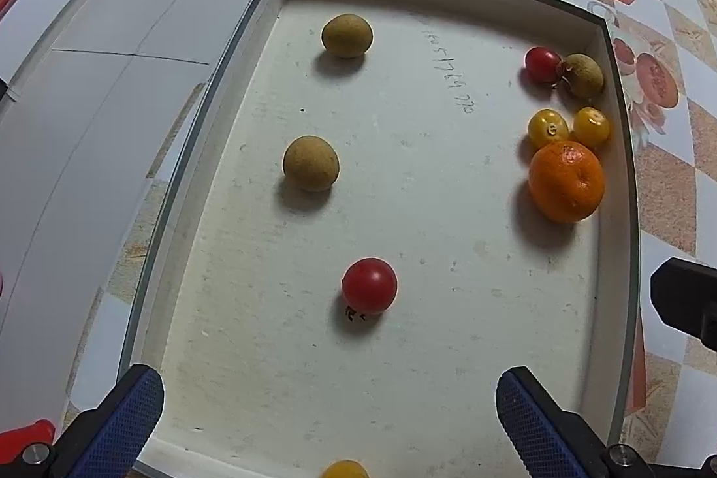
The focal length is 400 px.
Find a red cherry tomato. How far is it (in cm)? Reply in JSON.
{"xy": [369, 281], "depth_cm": 15.7}
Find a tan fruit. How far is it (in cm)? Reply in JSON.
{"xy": [347, 34], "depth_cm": 18.9}
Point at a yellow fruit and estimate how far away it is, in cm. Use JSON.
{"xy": [590, 131], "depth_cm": 17.6}
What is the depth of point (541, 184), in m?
0.163
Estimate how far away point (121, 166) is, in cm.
86.6
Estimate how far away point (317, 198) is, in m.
0.189
